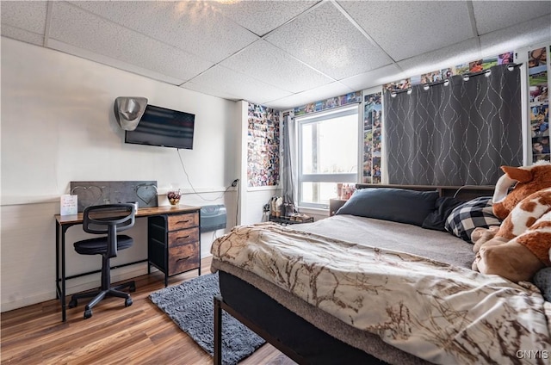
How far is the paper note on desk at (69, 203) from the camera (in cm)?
215.6
